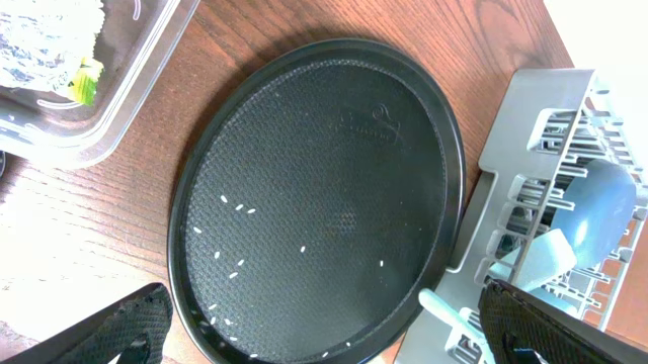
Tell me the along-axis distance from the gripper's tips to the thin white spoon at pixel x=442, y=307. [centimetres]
23
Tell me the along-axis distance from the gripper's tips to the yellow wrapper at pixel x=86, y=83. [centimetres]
12
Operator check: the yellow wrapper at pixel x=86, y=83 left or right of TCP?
left
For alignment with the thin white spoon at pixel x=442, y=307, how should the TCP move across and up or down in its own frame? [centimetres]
14 to the right / 25 down
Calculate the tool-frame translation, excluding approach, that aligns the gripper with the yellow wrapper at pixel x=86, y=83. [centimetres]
14 to the left / 4 up
